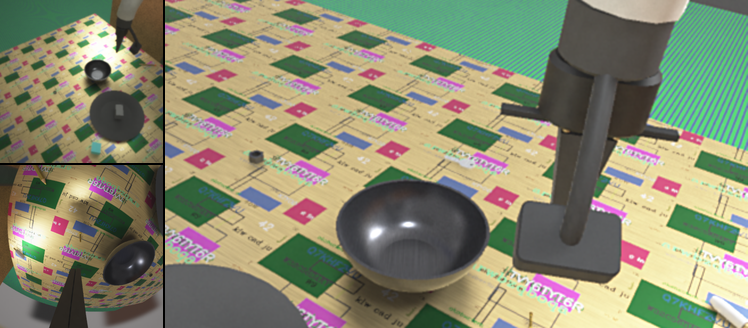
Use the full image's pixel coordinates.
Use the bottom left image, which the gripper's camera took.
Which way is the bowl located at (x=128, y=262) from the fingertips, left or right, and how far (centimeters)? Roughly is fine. right by 14 cm
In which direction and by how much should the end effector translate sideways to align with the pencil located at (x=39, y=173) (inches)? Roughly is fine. left by 3 in
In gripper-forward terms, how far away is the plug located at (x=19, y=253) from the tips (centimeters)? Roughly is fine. 7 cm
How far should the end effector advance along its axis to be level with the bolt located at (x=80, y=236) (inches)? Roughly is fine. 3 in
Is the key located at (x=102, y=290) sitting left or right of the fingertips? right
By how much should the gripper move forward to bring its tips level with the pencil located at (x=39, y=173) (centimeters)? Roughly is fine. 7 cm
